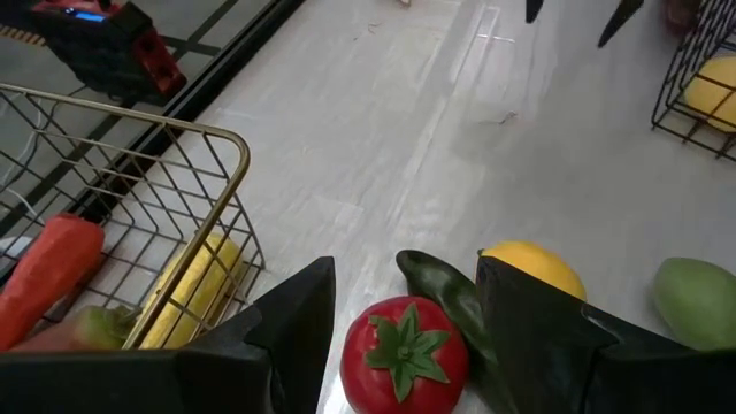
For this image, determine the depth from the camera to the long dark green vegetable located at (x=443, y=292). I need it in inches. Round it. 9 inches
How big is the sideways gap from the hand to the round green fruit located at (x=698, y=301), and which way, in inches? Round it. 7 inches right
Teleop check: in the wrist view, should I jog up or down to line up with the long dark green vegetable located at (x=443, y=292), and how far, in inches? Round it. 3 inches down
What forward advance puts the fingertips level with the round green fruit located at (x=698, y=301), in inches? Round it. 3 inches
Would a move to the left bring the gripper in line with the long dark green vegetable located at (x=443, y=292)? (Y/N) N
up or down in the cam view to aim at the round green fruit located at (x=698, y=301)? Down
